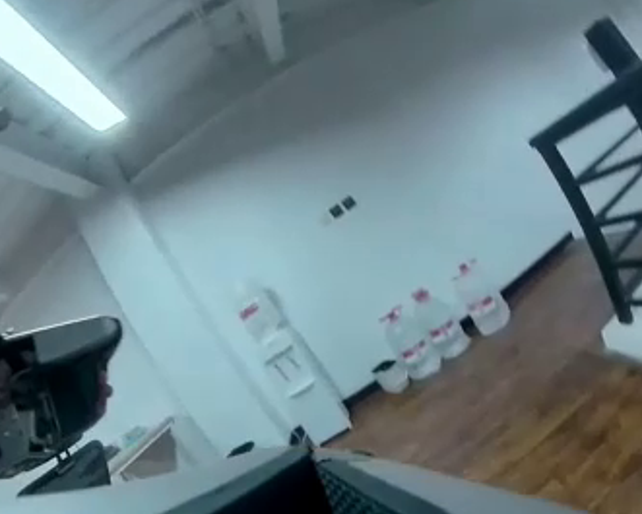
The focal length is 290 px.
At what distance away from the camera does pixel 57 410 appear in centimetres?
17.6

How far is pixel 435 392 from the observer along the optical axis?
159.2cm

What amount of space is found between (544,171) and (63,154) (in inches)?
153.60

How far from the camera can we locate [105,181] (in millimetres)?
2111

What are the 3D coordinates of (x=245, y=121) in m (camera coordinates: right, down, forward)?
(-0.607, -1.127, 2.308)

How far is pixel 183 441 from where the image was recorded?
2.052m

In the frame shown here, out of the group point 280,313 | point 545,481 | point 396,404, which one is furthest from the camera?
point 280,313

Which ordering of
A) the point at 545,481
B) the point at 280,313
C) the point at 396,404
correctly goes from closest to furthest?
1. the point at 545,481
2. the point at 396,404
3. the point at 280,313

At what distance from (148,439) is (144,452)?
62.2 centimetres

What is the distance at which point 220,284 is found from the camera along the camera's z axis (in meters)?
2.180

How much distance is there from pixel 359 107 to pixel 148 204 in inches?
74.73

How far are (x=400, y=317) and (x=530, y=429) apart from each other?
1.148 meters

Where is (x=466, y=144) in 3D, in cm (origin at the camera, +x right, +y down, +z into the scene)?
(118.6, -95.0, 226.1)

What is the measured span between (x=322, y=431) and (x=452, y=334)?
112.7 cm

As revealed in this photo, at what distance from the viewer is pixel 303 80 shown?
2.330 m

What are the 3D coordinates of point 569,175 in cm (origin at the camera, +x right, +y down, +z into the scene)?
(93.9, -34.2, 93.2)

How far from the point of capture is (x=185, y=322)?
1.972 meters

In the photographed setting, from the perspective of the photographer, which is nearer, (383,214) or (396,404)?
(396,404)

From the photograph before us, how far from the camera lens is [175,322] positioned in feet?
6.468

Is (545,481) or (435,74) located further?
(435,74)

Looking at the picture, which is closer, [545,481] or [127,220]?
[545,481]

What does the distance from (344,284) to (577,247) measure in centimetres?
199.6

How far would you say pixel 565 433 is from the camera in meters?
0.773
